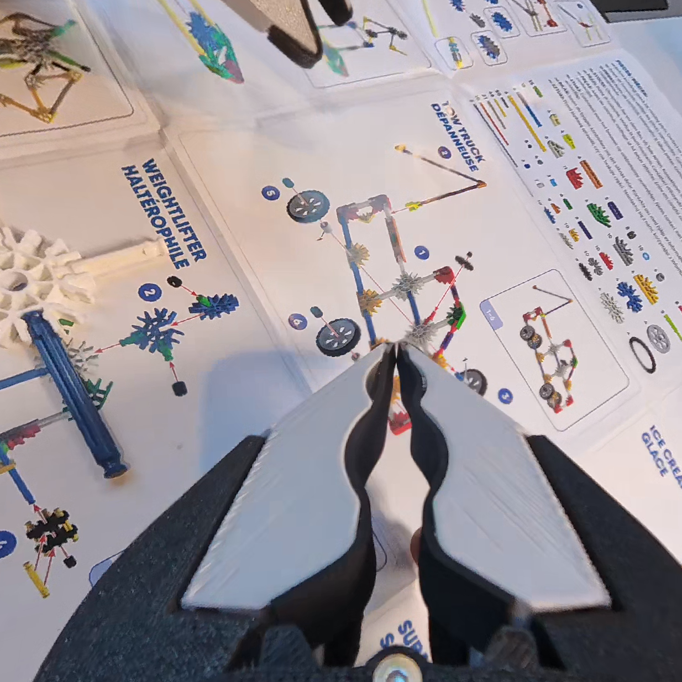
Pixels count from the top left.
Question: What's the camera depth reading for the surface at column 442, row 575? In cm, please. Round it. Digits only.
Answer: 7

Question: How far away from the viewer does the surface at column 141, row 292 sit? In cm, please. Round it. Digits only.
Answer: 16

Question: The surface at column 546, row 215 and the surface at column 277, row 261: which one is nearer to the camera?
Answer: surface at column 277, row 261

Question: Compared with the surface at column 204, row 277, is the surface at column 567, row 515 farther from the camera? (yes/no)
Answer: No.

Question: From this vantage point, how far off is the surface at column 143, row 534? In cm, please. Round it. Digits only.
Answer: 7

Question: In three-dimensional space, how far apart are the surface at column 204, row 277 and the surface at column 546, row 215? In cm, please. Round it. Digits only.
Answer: 16

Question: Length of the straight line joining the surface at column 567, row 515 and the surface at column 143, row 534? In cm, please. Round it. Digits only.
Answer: 7

